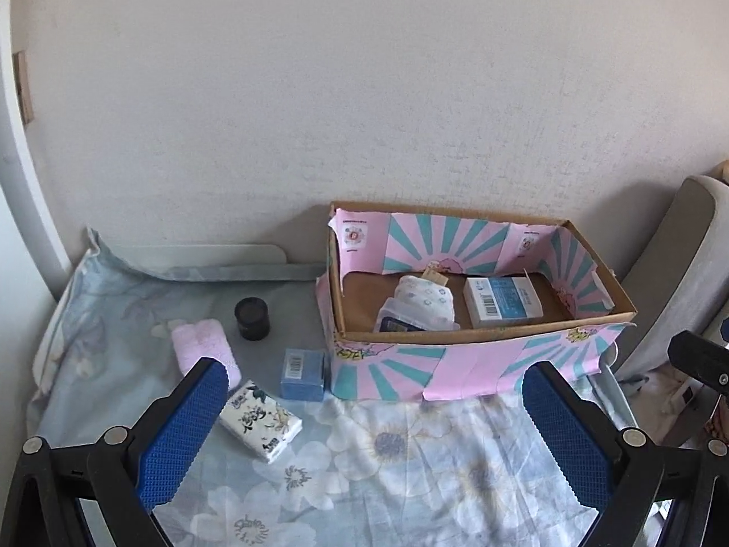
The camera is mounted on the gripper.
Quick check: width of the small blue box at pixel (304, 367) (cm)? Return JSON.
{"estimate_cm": 3.9}
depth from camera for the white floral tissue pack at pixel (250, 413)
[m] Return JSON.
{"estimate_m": 0.278}
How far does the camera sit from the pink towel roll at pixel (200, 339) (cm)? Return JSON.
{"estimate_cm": 29.5}
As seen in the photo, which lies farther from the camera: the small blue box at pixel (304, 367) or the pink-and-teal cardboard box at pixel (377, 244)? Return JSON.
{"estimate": "pink-and-teal cardboard box"}
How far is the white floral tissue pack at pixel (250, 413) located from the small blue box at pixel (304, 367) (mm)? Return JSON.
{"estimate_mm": 67}
